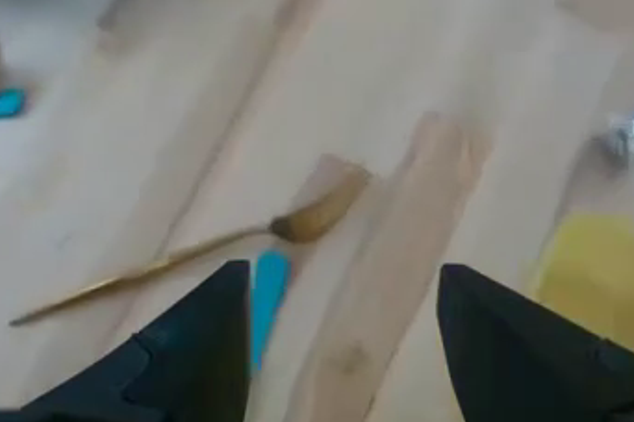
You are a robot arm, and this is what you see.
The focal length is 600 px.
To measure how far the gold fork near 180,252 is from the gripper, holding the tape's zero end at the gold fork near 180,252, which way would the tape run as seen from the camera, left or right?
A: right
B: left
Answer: A
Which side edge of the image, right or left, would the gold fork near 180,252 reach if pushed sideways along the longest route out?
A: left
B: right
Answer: B
